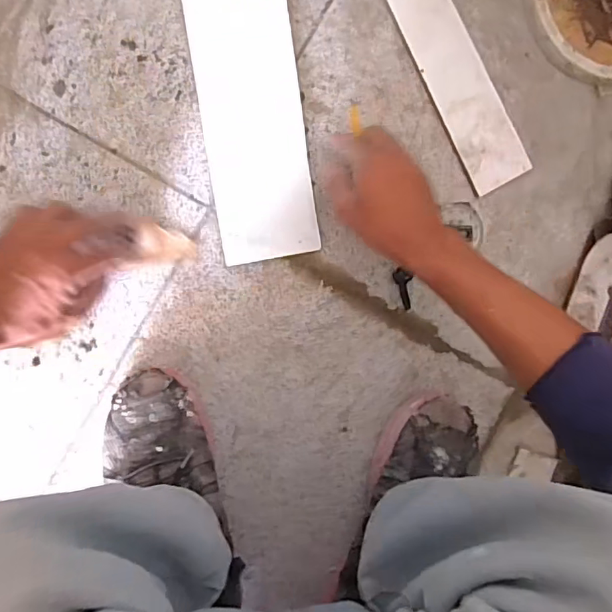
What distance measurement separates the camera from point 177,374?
50.7cm

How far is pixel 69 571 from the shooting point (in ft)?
0.670

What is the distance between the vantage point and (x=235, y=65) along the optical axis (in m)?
0.479

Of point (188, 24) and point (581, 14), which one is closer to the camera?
point (188, 24)

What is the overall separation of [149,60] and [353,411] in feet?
1.404

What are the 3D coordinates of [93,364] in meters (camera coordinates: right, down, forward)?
(-0.220, 0.056, 0.511)

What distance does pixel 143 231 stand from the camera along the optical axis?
1.612 feet

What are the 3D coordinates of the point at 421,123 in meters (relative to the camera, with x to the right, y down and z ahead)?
(0.124, -0.202, 0.524)

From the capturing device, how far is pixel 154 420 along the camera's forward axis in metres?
0.486

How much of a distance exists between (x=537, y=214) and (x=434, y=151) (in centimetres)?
14.3

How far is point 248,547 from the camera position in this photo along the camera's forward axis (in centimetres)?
56.2

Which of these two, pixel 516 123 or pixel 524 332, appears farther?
pixel 516 123

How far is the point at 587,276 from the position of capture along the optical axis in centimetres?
56.9

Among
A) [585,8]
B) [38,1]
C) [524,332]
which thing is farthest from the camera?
[585,8]

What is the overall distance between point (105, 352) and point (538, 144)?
0.524 m

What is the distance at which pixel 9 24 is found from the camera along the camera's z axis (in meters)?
0.442

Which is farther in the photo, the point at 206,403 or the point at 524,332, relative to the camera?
the point at 206,403

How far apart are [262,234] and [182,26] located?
0.747ft

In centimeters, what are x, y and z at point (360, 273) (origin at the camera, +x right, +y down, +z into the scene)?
(5.7, -4.0, 53.8)

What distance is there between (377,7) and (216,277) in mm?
333

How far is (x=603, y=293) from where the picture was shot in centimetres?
58.0

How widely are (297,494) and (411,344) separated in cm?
20.2

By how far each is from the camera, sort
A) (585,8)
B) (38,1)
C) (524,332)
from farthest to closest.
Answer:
(585,8) > (38,1) > (524,332)
